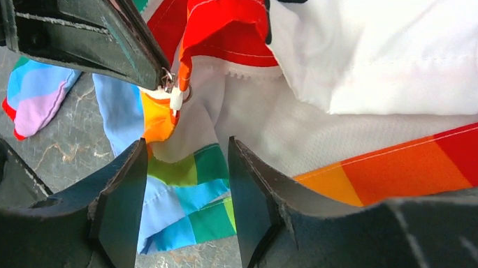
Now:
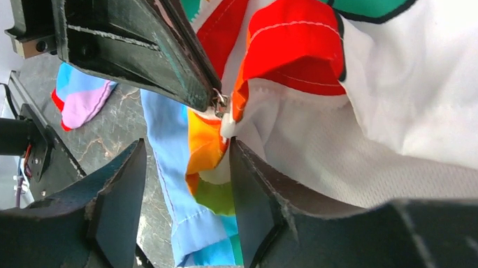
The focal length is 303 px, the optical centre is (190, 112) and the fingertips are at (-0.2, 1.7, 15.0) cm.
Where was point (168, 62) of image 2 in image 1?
[118, 44]
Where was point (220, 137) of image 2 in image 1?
[171, 110]
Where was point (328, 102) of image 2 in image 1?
[264, 72]
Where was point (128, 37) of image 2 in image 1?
[78, 22]
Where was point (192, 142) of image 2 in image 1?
[148, 126]
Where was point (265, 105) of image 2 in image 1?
[212, 86]
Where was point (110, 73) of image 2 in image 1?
[61, 60]
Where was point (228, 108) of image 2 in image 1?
[176, 83]
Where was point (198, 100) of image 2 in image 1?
[149, 78]
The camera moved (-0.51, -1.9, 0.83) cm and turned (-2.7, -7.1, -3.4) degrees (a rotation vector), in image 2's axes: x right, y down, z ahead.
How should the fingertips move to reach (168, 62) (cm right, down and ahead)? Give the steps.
Match in image 1: (118, 44)
Lens distortion: small
With the camera's turn undone = (118, 44) rotated by (2.7, 7.1, 3.4) degrees = (161, 27)
Disparity in y = 27 − 62 = -35 px
Pixels from centre = 27 − 112 = -85 px
Depth = (focal length × move down − pixels from centre × move ahead) / disparity = (303 × (-1.9) − (-85) × 0.83) / (-35) = (-575.7 − (-70.55)) / (-35) = -505.15 / (-35) = 14.4 cm
Right of the camera = (x − centre x) × depth / focal length = (168 − 190) × 14.4 / 303 = -1.0 cm
Down from the camera = (y − centre y) × depth / focal length = (62 − 112) × 14.4 / 303 = -2.4 cm
Offset = (right, down, depth) − fingertips = (-1.0, -2.4, 14.4) − (-0.2, 1.7, 15.0) = (-0.8, -4.1, -0.6) cm
Would closing now pinch that exact spot? no
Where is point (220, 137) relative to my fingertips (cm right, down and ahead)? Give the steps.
Match in image 1: (171, 110)
Lens distortion: small
With the camera's turn undone = (171, 110) rotated by (2.7, 7.1, 3.4) degrees = (209, 96)
Disparity in y = 96 − 137 = -41 px
Pixels from centre = 96 − 112 = -16 px
Depth = (focal length × move down − pixels from centre × move ahead) / disparity = (303 × (-1.9) − (-16) × 0.83) / (-41) = (-575.7 − (-13.28)) / (-41) = -562.42 / (-41) = 13.7 cm
Right of the camera = (x − centre x) × depth / focal length = (220 − 190) × 13.7 / 303 = 1.4 cm
Down from the camera = (y − centre y) × depth / focal length = (137 − 112) × 13.7 / 303 = 1.1 cm
Offset = (right, down, depth) − fingertips = (1.4, 1.1, 13.7) − (-0.2, 1.7, 15.0) = (1.6, -0.6, -1.3) cm
Would closing now pinch that exact spot? maybe
